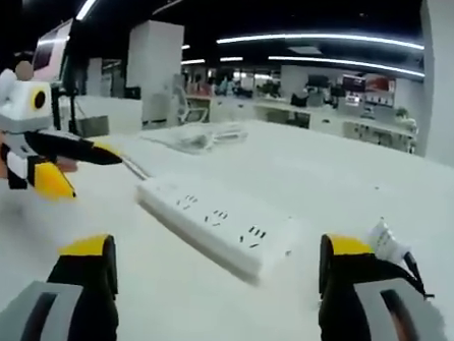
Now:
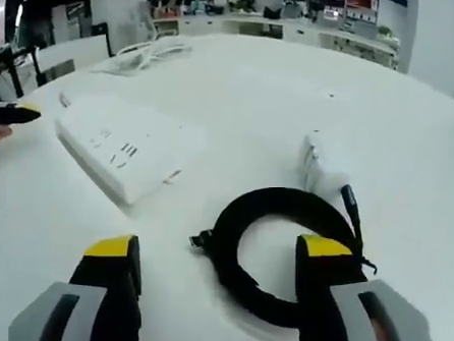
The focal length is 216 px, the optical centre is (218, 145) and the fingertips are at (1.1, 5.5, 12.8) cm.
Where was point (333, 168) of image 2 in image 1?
[403, 243]
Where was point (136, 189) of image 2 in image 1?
[264, 267]
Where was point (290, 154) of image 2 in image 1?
[362, 237]
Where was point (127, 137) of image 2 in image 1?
[248, 220]
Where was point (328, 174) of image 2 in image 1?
[400, 248]
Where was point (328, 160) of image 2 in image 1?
[398, 237]
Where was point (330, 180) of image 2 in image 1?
[400, 250]
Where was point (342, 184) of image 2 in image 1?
[405, 252]
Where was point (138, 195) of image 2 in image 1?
[263, 271]
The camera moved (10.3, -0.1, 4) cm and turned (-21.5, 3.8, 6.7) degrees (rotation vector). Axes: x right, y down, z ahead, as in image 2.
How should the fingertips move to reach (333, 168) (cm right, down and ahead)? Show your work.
Same point in image 1: (403, 243)
Lens distortion: too large to triangulate
Depth ≈ 13.7 cm
Right of the camera ≈ 8.2 cm
Down from the camera ≈ 1.6 cm
Offset = (right, down, depth) − fingertips = (8.2, 1.6, 13.7) − (1.1, 5.5, 12.8) = (7.1, -3.9, 0.9) cm
Between the fingers? no
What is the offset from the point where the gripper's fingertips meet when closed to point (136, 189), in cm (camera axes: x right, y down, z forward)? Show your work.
Same point in image 1: (264, 267)
Lens distortion: too large to triangulate
Depth ≈ 15.9 cm
Right of the camera ≈ -6.4 cm
Down from the camera ≈ 3.5 cm
Offset = (right, down, depth) − fingertips = (-6.4, 3.5, 15.9) − (1.1, 5.5, 12.8) = (-7.5, -2.0, 3.1) cm
Between the fingers? no
